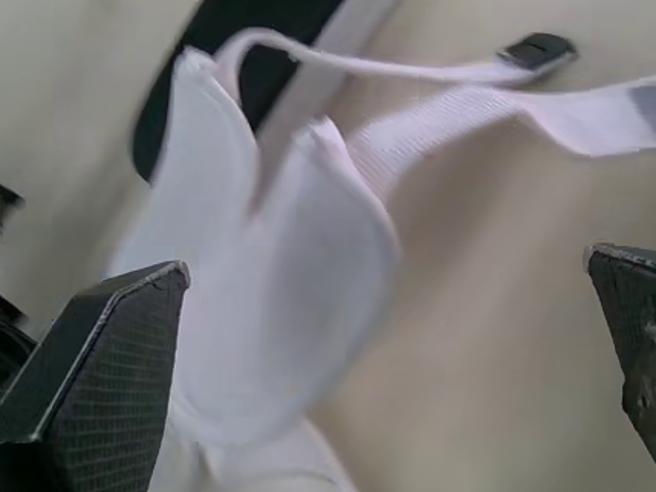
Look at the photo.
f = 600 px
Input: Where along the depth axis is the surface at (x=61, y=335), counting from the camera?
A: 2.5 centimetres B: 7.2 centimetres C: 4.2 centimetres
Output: B
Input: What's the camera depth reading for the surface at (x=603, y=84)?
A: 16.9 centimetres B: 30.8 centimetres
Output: A
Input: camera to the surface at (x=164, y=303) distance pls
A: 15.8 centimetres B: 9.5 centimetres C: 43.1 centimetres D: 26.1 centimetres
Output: B
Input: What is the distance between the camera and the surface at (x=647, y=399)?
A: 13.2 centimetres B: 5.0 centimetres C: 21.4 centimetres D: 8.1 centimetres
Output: D
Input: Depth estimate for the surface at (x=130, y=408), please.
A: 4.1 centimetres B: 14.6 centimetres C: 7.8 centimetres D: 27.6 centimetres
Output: C
